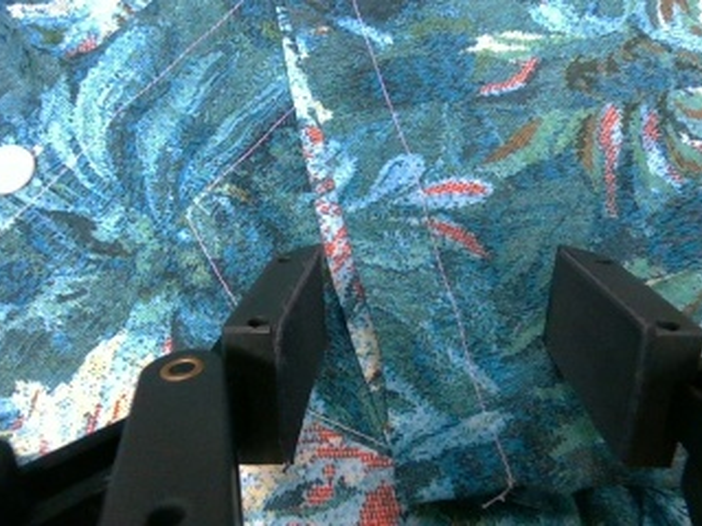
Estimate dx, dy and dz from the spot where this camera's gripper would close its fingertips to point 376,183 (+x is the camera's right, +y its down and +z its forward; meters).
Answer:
(-0.012, -0.027, 0.001)

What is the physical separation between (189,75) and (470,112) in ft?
0.232

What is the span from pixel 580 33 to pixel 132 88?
0.378 ft

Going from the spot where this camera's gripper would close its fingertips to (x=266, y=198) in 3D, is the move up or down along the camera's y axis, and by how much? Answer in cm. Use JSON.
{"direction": "up", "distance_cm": 2.3}

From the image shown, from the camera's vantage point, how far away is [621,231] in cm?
10.0

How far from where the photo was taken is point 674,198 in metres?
0.105

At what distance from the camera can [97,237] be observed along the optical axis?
11.2 centimetres

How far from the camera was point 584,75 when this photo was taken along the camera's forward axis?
0.116m

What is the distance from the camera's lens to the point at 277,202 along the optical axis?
111 mm

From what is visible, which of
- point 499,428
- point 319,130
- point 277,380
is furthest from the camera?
point 319,130

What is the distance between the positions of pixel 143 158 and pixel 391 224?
2.40 inches

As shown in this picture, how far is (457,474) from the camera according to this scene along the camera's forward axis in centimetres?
9.4

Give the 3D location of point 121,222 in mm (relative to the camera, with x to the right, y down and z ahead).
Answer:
(-52, -9, 113)

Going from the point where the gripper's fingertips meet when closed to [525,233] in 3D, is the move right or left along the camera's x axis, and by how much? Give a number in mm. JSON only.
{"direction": "right", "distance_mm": 22}

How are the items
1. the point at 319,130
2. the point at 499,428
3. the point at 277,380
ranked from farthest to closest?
the point at 319,130 → the point at 499,428 → the point at 277,380

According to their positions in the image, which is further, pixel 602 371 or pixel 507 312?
pixel 507 312

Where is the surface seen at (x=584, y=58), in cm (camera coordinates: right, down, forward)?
(6.0, -5.3, 11.8)

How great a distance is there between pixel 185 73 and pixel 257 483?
0.098 metres

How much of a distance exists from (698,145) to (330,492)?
11.6cm

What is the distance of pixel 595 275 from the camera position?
0.076 metres

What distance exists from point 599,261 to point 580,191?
0.033m

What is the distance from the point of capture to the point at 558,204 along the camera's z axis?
10.7cm

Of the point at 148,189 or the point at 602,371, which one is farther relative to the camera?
the point at 148,189

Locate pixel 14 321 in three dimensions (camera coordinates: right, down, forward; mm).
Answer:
(-72, 13, 108)

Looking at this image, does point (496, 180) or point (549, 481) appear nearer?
point (549, 481)

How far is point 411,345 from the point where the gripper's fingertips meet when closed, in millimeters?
15

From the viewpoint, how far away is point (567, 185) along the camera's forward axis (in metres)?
0.108
